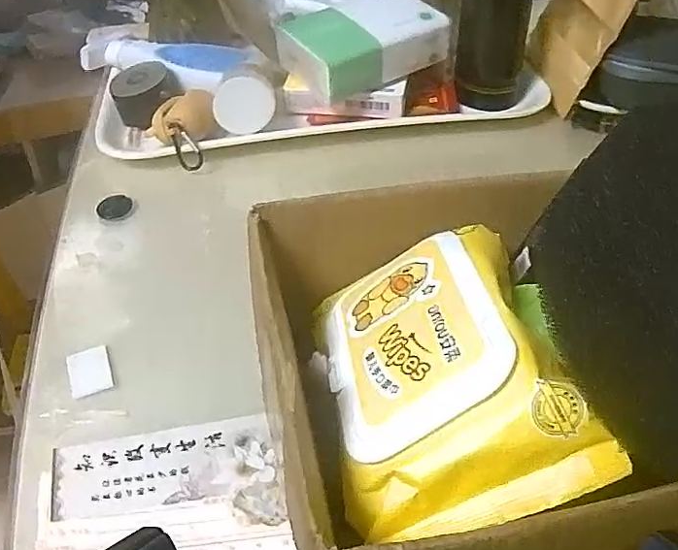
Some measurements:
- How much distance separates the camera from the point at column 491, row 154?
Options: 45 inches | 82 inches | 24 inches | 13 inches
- 24 inches
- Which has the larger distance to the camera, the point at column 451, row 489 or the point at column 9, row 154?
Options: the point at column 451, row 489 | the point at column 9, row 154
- the point at column 9, row 154
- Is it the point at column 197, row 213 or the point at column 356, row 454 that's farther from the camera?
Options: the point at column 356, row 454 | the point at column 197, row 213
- the point at column 197, row 213
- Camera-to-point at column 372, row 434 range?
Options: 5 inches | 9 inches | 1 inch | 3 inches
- 9 inches
